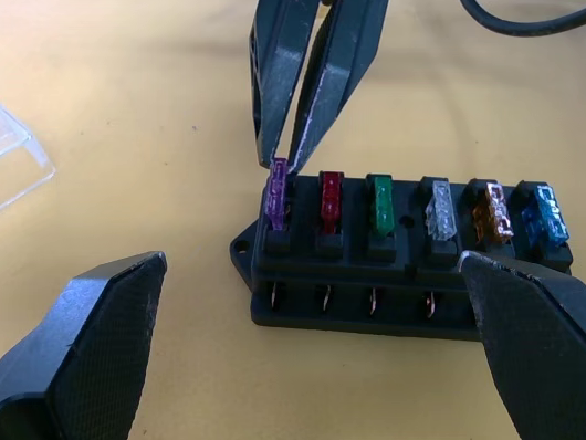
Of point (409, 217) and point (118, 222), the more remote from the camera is point (118, 222).
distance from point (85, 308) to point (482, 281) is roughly 79 mm
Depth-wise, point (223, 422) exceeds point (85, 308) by 62 mm.
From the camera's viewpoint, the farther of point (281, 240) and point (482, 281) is point (281, 240).
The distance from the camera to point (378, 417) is 130 mm.
